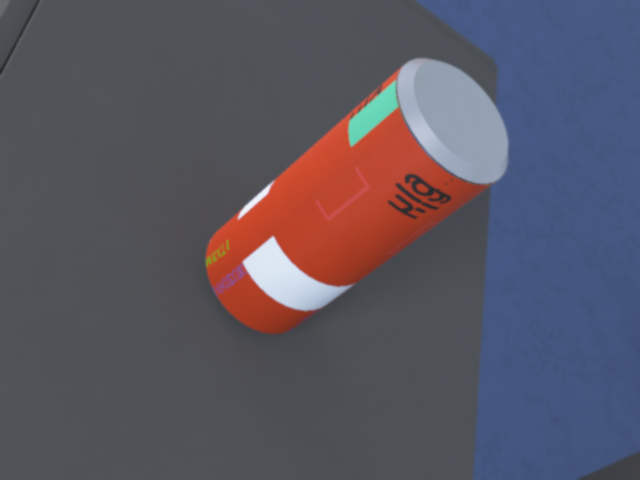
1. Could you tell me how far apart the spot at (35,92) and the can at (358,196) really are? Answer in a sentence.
From the spot at (35,92) to the can at (358,196) it is 15.1 cm.
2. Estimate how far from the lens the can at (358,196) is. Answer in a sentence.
In this image, the depth of the can at (358,196) is roughly 40.3 cm.
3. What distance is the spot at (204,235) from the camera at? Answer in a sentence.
From the viewpoint of this photo, the spot at (204,235) is 48.1 cm away.
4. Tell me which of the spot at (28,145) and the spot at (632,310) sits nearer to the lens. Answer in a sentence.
When the spot at (28,145) and the spot at (632,310) are compared by distance to the camera, the closer is the spot at (28,145).
